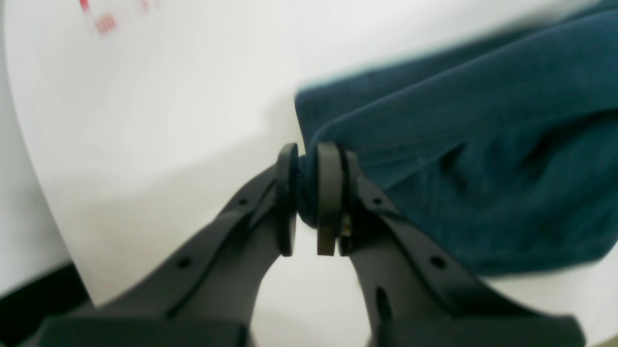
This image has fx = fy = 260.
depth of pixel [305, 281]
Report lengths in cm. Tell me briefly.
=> About 21.3 centimetres.
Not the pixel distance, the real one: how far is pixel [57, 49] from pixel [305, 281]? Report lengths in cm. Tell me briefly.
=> Roughly 31.4 centimetres in a straight line.
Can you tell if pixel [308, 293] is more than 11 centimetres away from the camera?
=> Yes
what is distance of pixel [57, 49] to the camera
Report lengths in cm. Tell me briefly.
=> Maybe 24.3 centimetres.
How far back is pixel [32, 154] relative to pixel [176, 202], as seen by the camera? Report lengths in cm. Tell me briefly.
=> It's 5.2 centimetres deeper.
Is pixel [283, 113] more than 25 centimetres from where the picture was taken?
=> No
